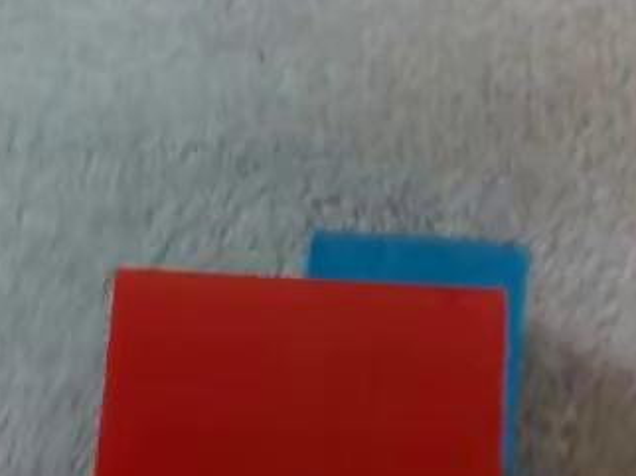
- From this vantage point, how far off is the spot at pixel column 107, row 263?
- It's about 26.9 cm away.
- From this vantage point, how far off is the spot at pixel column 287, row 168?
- It's about 27.2 cm away.
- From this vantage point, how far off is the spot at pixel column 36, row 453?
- It's about 25.5 cm away.
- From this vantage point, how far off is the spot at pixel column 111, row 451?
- It's about 11.8 cm away.
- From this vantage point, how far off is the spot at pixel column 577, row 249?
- It's about 25.7 cm away.
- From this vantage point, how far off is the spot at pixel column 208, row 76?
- It's about 28.3 cm away.
